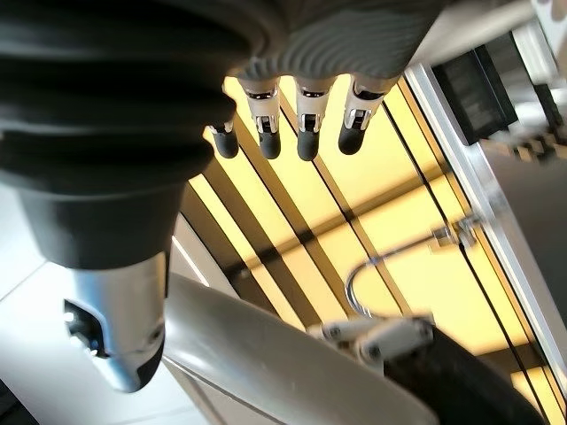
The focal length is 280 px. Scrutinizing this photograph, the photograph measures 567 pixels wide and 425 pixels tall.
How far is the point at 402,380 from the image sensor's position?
17.0 cm

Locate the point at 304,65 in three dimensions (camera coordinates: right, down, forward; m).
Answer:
(0.011, -0.050, 0.087)

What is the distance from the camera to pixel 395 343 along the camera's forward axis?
17.8 centimetres

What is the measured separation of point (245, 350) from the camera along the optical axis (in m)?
0.144

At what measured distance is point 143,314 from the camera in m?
0.080

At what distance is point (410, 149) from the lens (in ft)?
2.049

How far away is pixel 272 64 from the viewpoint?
0.086 metres

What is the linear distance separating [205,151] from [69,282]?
0.047 meters

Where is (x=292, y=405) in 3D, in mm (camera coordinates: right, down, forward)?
(11, 89, 139)

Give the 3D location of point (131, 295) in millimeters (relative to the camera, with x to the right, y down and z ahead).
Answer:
(-37, 18, 74)

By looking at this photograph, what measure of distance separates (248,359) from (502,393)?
16.6cm

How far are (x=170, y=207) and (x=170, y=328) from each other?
10.3cm

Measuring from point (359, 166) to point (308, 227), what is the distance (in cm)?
20.5

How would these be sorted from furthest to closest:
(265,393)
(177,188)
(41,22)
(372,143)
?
(372,143), (265,393), (177,188), (41,22)

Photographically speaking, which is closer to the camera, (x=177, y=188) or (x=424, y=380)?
(x=177, y=188)

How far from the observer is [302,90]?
0.156m

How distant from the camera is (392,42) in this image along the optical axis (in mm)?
80

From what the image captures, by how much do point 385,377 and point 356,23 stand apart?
16.9 cm

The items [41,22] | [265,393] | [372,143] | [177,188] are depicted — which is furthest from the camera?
[372,143]

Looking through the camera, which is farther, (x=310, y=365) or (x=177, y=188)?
(x=310, y=365)

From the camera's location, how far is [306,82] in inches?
5.58

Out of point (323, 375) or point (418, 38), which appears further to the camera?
point (323, 375)
